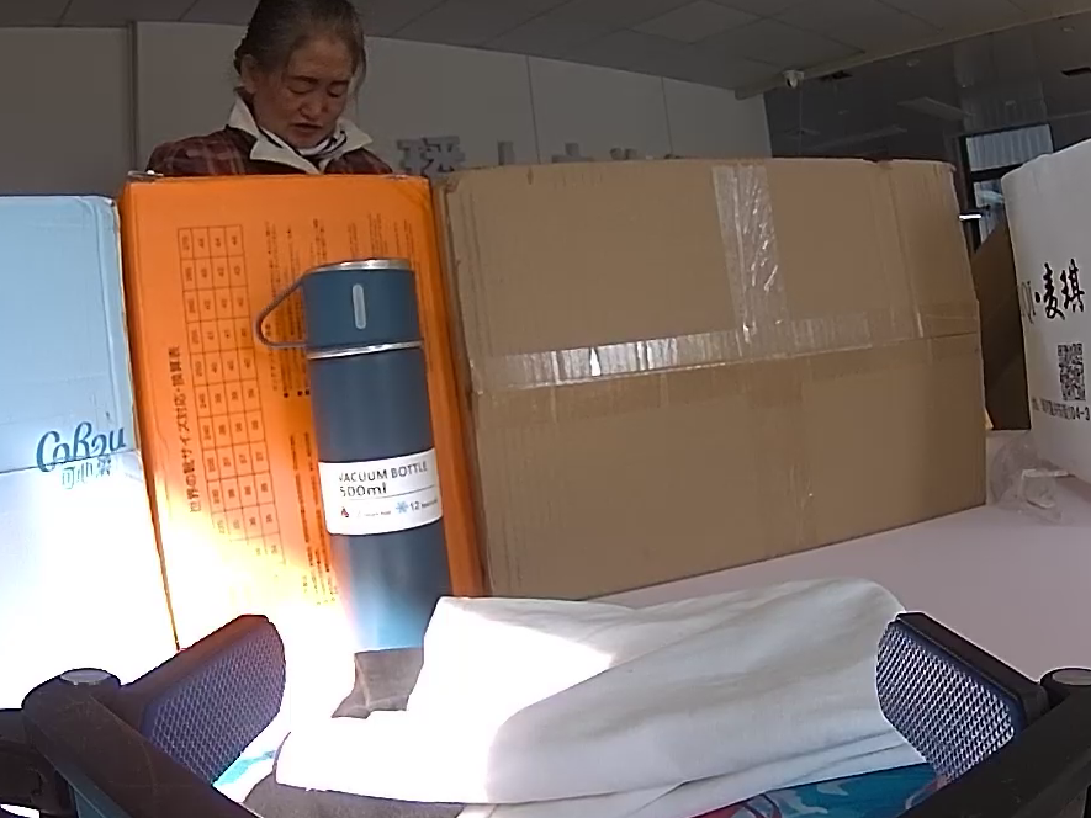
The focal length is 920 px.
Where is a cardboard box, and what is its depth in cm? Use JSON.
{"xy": [718, 371], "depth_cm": 59.0}
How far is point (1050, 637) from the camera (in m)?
0.378
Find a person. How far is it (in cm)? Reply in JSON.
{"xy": [297, 89], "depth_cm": 120.1}
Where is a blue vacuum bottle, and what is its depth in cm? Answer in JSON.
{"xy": [376, 444], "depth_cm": 46.4}
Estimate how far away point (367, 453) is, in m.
0.463
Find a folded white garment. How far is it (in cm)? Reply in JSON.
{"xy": [646, 699], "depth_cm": 30.8}
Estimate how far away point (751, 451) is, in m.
0.600
